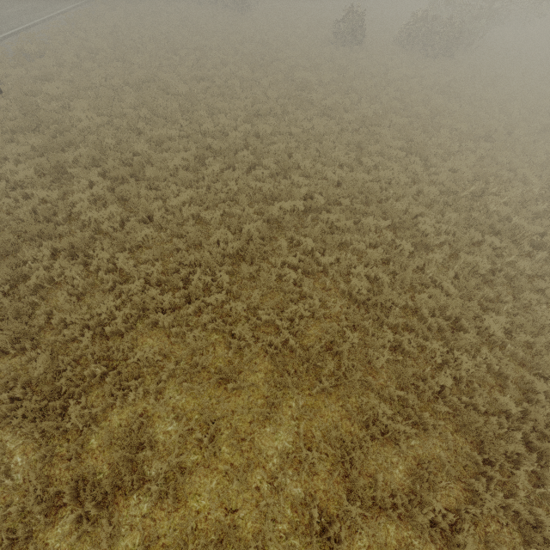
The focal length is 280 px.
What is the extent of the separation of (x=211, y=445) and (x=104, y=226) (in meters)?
6.74

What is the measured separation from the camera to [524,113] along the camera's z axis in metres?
17.8

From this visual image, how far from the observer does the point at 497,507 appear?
5.00 meters

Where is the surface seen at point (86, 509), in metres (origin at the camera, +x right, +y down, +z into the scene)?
(-3.10, 3.85, 4.52)

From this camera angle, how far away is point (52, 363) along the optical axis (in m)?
5.79

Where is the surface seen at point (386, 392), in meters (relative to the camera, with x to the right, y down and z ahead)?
(2.49, 2.62, 6.15)

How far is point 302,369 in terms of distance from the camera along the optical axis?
6.48 meters

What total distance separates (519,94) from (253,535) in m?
27.9

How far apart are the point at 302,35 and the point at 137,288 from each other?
92.8 ft

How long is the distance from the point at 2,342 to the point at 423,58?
31.2m

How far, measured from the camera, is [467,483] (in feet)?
17.6

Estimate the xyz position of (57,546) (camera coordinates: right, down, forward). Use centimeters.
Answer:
(-347, 433, 438)

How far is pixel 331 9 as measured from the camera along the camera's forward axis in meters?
33.9

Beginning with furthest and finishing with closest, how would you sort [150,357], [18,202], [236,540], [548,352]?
[18,202] > [548,352] > [150,357] > [236,540]

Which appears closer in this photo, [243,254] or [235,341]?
[235,341]

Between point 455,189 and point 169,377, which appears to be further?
point 455,189

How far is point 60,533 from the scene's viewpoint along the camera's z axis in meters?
4.48

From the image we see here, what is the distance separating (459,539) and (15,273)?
10892 mm

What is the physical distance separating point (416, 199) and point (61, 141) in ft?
47.7

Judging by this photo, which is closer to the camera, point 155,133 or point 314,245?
point 314,245

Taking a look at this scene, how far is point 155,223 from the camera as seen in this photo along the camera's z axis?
8.77 metres

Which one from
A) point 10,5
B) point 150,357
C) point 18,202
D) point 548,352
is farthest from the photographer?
point 10,5

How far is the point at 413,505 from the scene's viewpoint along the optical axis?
493 centimetres
